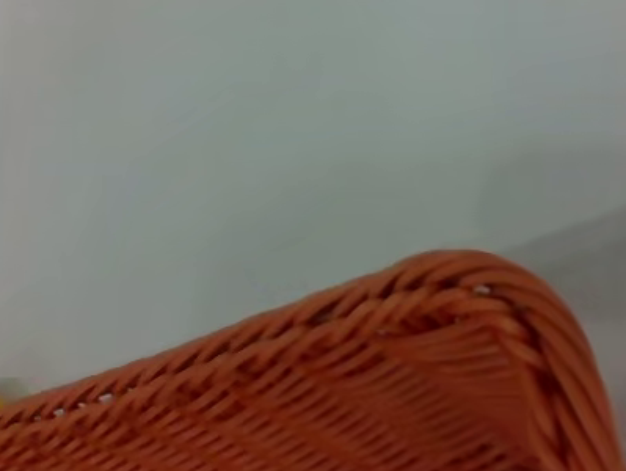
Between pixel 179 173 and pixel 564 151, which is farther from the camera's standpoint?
pixel 179 173

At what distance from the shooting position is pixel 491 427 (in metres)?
0.247

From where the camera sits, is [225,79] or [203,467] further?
[225,79]

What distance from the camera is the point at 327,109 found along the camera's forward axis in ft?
1.183

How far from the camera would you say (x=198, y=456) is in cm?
28.0

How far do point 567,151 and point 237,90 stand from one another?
157 mm

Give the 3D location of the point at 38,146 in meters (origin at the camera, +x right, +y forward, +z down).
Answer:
(-0.138, 0.488, -0.044)

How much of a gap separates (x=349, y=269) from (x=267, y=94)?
9.1 centimetres

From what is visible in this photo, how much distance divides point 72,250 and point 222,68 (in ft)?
0.371

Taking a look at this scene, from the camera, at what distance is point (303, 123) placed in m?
0.367

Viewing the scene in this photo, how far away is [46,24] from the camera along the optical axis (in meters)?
0.511

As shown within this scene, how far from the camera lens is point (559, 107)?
0.967ft

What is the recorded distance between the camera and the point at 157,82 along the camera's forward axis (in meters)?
0.435

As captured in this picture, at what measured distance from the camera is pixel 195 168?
40.2 centimetres

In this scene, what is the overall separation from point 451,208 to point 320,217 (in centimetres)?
5.7

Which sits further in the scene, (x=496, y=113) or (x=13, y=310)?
(x=13, y=310)

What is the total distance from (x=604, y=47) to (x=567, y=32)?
0.049 feet

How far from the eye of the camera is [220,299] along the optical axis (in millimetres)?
373

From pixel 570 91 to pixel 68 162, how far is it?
0.862 feet

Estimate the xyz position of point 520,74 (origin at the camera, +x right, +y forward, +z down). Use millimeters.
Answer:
(67, 308, -52)

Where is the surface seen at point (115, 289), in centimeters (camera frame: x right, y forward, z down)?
(-8.6, 41.8, 2.4)
